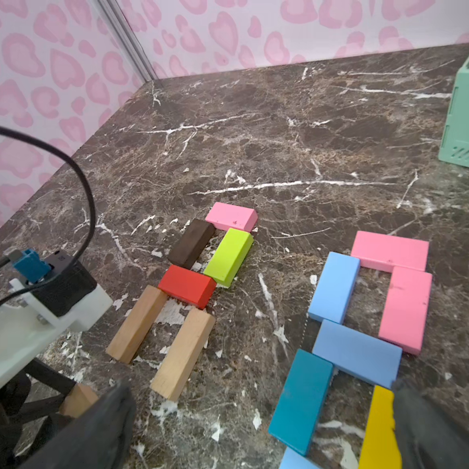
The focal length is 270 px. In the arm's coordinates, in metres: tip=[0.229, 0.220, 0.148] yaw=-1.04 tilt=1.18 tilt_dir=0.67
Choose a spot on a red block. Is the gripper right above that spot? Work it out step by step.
Red block: at (187, 285)
Going straight down, the gripper lands at: (321, 440)
Gap right in the picture ≈ -0.124 m
Gap up in the picture ≈ 0.129 m
Picture right, in the arm's axes = (cos(yaw), sin(yaw)) = (cos(-1.04), sin(-1.04)) = (0.506, -0.862)
Picture up, in the arm's axes = (-sin(yaw), cos(yaw)) = (0.862, 0.506)
Move = gap right × picture right + gap up × picture up = -0.124 × (0.506, -0.862) + 0.129 × (0.862, 0.506) = (0.048, 0.172) m
Target = tip + move = (0.229, 0.220) + (0.048, 0.172) = (0.277, 0.392) m
Length of the move = √(0.048² + 0.172²) = 0.179 m
Lined up (within 0.02 m)? 0.179 ≥ 0.02, so no
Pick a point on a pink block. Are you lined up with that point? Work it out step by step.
Pink block: at (231, 216)
Going straight down, the gripper lands at: (321, 440)
Gap right in the picture ≈ -0.077 m
Gap up in the picture ≈ 0.210 m
Picture right, in the arm's axes = (cos(yaw), sin(yaw)) = (cos(-1.04), sin(-1.04)) = (0.506, -0.862)
Picture up, in the arm's axes = (-sin(yaw), cos(yaw)) = (0.862, 0.506)
Move = gap right × picture right + gap up × picture up = -0.077 × (0.506, -0.862) + 0.210 × (0.862, 0.506) = (0.142, 0.173) m
Target = tip + move = (0.229, 0.220) + (0.142, 0.173) = (0.371, 0.393) m
Length of the move = √(0.142² + 0.173²) = 0.224 m
Lined up (within 0.02 m)? 0.224 ≥ 0.02, so no
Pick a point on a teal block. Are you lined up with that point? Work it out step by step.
Teal block: at (301, 401)
Going straight down, the gripper lands at: (321, 440)
Gap right in the picture ≈ -0.010 m
Gap up in the picture ≈ 0.021 m
Picture right, in the arm's axes = (cos(yaw), sin(yaw)) = (cos(-1.04), sin(-1.04)) = (0.506, -0.862)
Picture up, in the arm's axes = (-sin(yaw), cos(yaw)) = (0.862, 0.506)
Move = gap right × picture right + gap up × picture up = -0.010 × (0.506, -0.862) + 0.021 × (0.862, 0.506) = (0.013, 0.019) m
Target = tip + move = (0.229, 0.220) + (0.013, 0.019) = (0.242, 0.239) m
Length of the move = √(0.013² + 0.019²) = 0.023 m
Lined up (within 0.02 m)? 0.023 ≥ 0.02, so no
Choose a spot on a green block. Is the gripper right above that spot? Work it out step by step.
Green block: at (230, 257)
Going straight down, the gripper lands at: (321, 440)
Gap right in the picture ≈ -0.076 m
Gap up in the picture ≈ 0.155 m
Picture right, in the arm's axes = (cos(yaw), sin(yaw)) = (cos(-1.04), sin(-1.04)) = (0.506, -0.862)
Picture up, in the arm's axes = (-sin(yaw), cos(yaw)) = (0.862, 0.506)
Move = gap right × picture right + gap up × picture up = -0.076 × (0.506, -0.862) + 0.155 × (0.862, 0.506) = (0.095, 0.144) m
Target = tip + move = (0.229, 0.220) + (0.095, 0.144) = (0.324, 0.364) m
Length of the move = √(0.095² + 0.144²) = 0.173 m
Lined up (within 0.02 m)? 0.173 ≥ 0.02, so no
